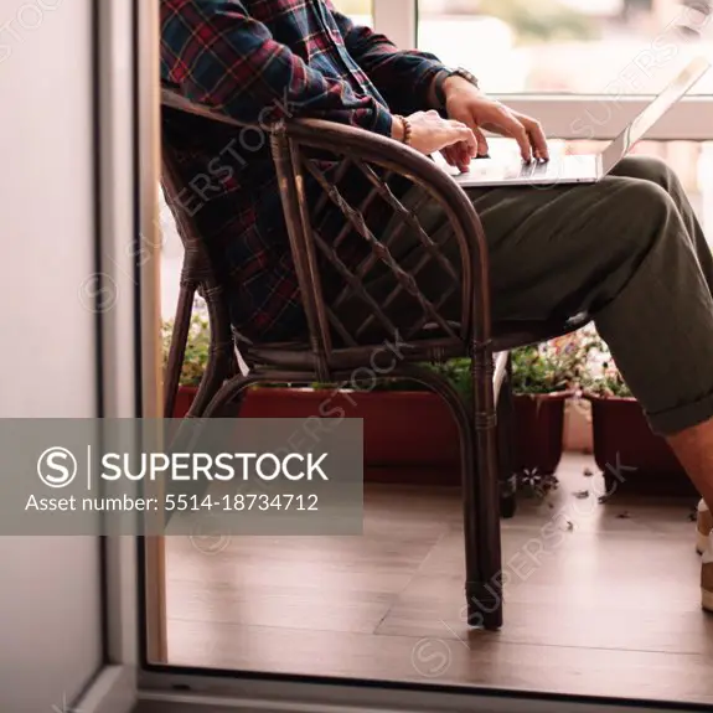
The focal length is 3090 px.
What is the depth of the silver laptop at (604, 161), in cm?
352.0
